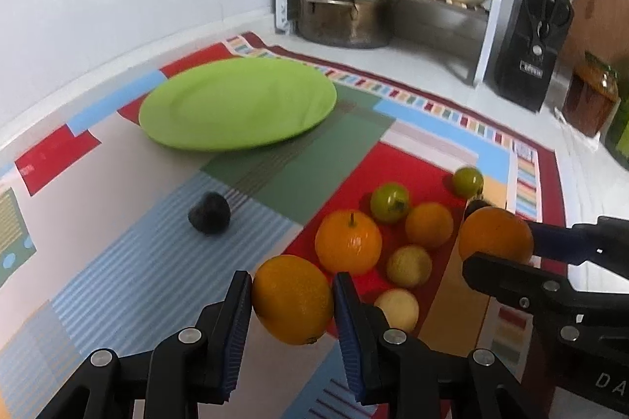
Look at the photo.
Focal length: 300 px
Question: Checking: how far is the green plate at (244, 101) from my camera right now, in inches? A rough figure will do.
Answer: 13 in.

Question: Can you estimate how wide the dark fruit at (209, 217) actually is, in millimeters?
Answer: 28 mm, roughly.

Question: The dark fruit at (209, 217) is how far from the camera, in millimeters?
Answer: 192 mm, roughly.

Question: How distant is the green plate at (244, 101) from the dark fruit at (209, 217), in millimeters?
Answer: About 183 mm.

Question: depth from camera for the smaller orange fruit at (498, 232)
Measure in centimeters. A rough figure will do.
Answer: It's roughly 12 cm from the lens.

